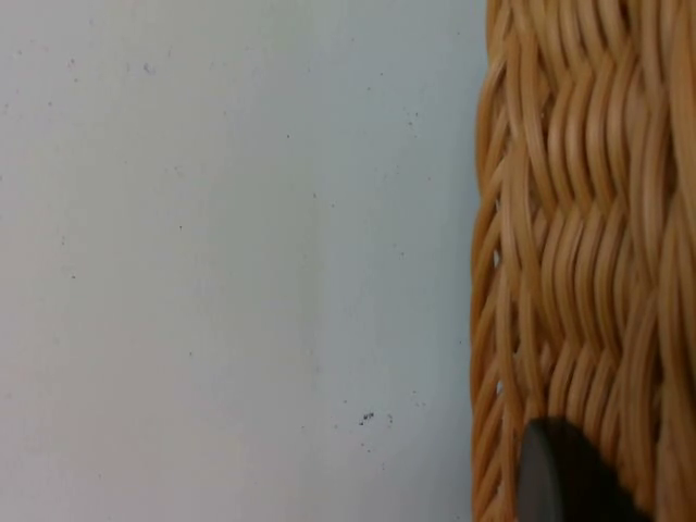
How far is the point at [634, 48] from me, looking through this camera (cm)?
12.6 centimetres.
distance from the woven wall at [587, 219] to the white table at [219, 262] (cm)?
13.5 centimetres.
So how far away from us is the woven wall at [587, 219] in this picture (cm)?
13.4 centimetres.
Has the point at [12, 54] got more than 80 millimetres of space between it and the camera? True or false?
True.
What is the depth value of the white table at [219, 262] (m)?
0.231 metres.
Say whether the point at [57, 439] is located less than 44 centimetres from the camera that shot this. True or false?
True.
